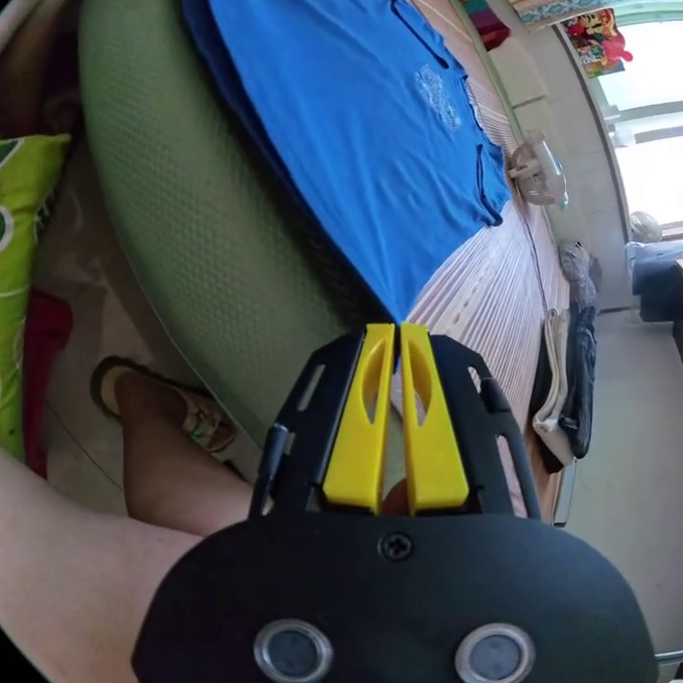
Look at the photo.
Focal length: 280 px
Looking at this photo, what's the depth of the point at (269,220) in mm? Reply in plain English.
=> Roughly 238 millimeters.
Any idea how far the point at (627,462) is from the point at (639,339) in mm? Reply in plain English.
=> Around 1119 millimeters.
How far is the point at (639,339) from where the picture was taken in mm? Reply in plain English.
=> Around 1419 millimeters.
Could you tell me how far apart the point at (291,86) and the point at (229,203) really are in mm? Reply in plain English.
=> They're about 165 millimeters apart.
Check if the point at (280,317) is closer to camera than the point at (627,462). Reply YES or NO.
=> YES
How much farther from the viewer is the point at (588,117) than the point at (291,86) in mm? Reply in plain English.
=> I'd say 838 millimeters.
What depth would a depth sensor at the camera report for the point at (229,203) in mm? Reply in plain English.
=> Estimated at 223 millimeters.
